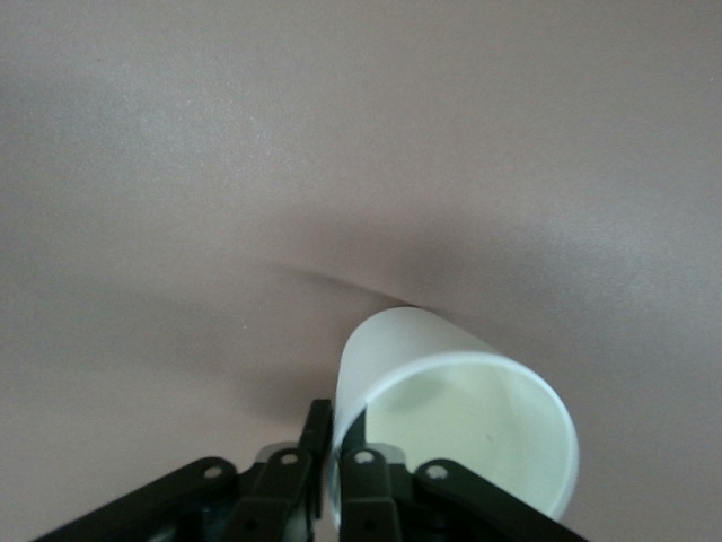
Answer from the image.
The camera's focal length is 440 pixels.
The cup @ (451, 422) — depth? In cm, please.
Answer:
20.5
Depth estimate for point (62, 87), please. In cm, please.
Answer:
18.2
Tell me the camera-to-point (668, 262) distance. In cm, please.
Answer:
21.2
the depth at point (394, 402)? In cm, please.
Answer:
21.4
